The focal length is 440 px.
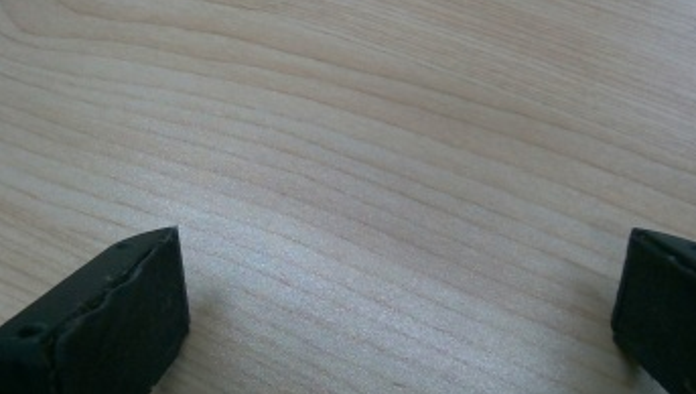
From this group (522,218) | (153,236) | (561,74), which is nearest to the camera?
(153,236)

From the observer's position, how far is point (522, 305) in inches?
3.80

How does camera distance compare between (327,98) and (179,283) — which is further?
(327,98)

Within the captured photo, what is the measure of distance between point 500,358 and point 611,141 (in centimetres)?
6.7

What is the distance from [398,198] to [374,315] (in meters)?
0.030

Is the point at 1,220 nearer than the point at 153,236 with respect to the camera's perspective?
No

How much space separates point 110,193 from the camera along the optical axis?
4.45 inches

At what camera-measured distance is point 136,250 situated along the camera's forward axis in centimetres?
7.4

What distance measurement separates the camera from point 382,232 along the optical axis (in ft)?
0.347

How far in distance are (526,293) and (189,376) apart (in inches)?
2.97

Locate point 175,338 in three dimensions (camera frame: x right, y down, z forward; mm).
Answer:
(-33, 27, 85)

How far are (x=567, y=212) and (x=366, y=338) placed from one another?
0.058 metres

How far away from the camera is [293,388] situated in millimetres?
90

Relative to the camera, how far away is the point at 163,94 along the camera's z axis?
0.420 feet

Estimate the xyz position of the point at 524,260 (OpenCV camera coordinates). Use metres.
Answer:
(0.041, 0.015, 0.101)

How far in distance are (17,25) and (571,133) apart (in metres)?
0.170

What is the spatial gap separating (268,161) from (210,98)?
28 millimetres

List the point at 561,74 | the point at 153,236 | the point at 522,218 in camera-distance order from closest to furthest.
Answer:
the point at 153,236
the point at 522,218
the point at 561,74

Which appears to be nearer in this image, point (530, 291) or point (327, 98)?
point (530, 291)

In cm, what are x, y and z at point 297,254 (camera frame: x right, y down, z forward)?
(-1.2, 1.4, 10.4)

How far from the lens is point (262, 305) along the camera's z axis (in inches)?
3.87

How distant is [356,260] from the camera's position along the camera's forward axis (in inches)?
4.04

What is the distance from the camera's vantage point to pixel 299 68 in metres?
0.131
